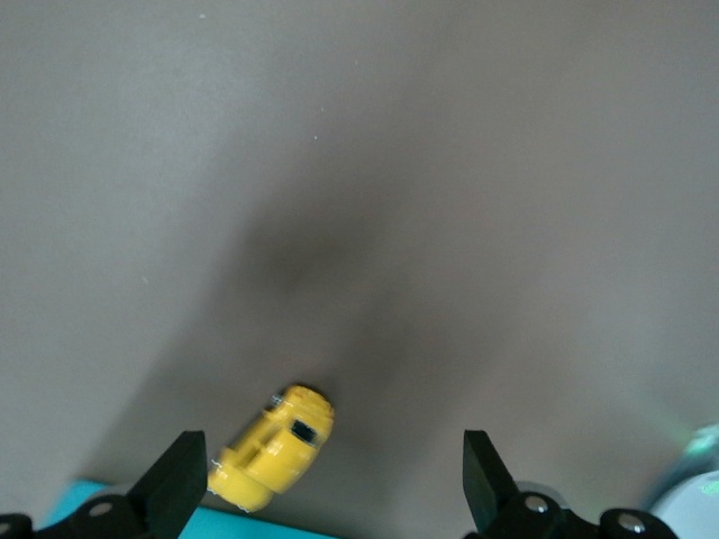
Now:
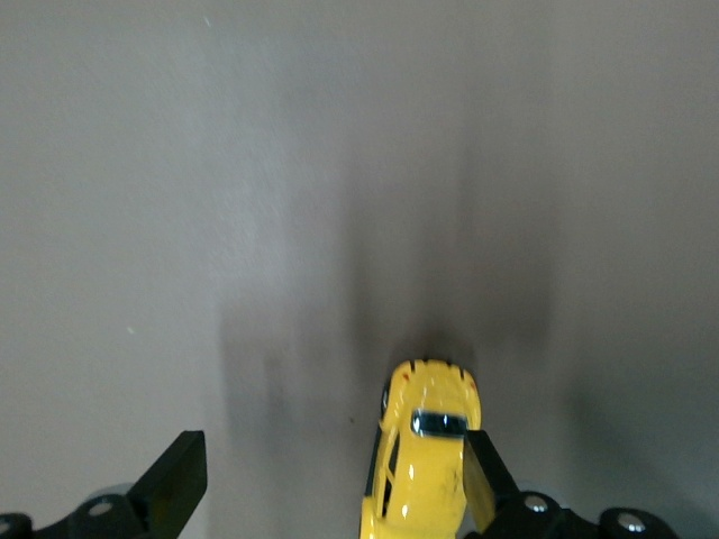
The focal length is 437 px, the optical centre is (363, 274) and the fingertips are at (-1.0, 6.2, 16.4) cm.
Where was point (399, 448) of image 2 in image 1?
[276, 436]
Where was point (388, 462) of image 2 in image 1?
[260, 437]
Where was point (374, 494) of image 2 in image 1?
[237, 450]
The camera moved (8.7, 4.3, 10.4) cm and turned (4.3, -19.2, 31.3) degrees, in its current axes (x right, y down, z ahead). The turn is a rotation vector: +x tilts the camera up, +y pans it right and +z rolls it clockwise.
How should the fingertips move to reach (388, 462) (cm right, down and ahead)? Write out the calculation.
Same point in image 1: (260, 437)
Lens distortion: small
Corrected for the turn = (260, 437) rotated by (-4.3, 19.2, -31.3) degrees = (514, 468)
Disparity in x = 514 - 388 = 126 px
Pixels from centre = 514 - 363 = 151 px
Depth = (focal length * move right - pixels from centre * move ahead) / disparity = (437 * 8.7 - 151 * 10.4) / 126 = (3801.9 - 1570.4) / 126 = 2231.5 / 126 = 17.7 cm
Right of the camera = (x - centre x) * depth / focal length = (388 - 363) * 17.7 / 437 = 1.0 cm
Down from the camera = (y - centre y) * depth / focal length = (462 - 274) * 17.7 / 437 = 7.6 cm
From the fingertips = (right, down, depth) - fingertips = (1.0, 7.6, 17.7) - (-1.0, 6.2, 16.4) = (2.0, 1.4, 1.3) cm
Between the fingers? maybe
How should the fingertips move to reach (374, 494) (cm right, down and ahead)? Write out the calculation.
Same point in image 1: (237, 450)
Lens distortion: small
Corrected for the turn = (237, 450) rotated by (-4.3, 19.2, -31.3) degrees = (500, 490)
Disparity in x = 500 - 374 = 126 px
Pixels from centre = 500 - 363 = 137 px
Depth = (focal length * move right - pixels from centre * move ahead) / disparity = (437 * 8.7 - 137 * 10.4) / 126 = (3801.9 - 1424.8) / 126 = 2377.1 / 126 = 18.9 cm
Right of the camera = (x - centre x) * depth / focal length = (374 - 363) * 18.9 / 437 = 0.5 cm
Down from the camera = (y - centre y) * depth / focal length = (494 - 274) * 18.9 / 437 = 9.5 cm
From the fingertips = (right, down, depth) - fingertips = (0.5, 9.5, 18.9) - (-1.0, 6.2, 16.4) = (1.5, 3.3, 2.5) cm
Between the fingers? no
